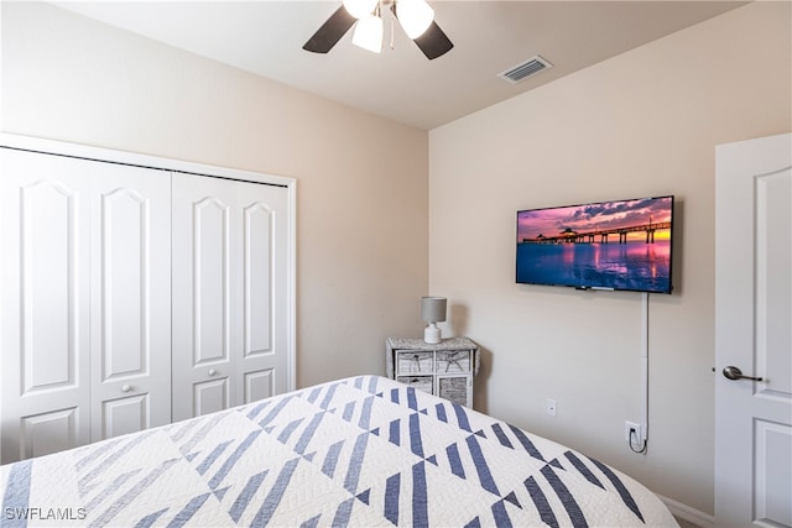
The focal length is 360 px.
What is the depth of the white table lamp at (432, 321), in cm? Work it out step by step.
Edge pixels: (434, 296), (434, 344)
True size ~ 39.4 cm
Size in the image = 344 - 296 = 48 px
Distance from the camera = focal length * true size / size in the image = 360 * 39.4 / 48 = 295.5 cm
